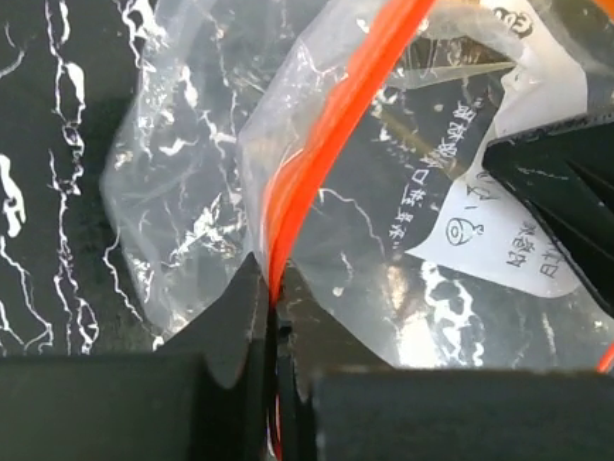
How far into the scene is the spot at [401, 260], counting from the camera, in millimeters? A rough figure will do. -> Around 330 mm.
For the spot at [590, 164] and the spot at [186, 167], which is farther from the camera? -> The spot at [186, 167].
At what distance from the camera does the spot at [115, 126] appear, in millimeters? A rough figure will do. -> Around 337 mm.
Camera distance of the spot at [181, 72], in millimeters? A rough figure will do. -> Around 338 mm.
For the log: distance between the spot at [590, 164] and the spot at [515, 351], in millimeters? A rough figure will do. -> Around 190 mm.
Can you tell how far the spot at [40, 129] is from the camera, in millimeters? A rough figure will do. -> Around 338 mm.
What's the depth to the spot at [515, 351], in millimeters? A rough figure will do. -> Around 327 mm.
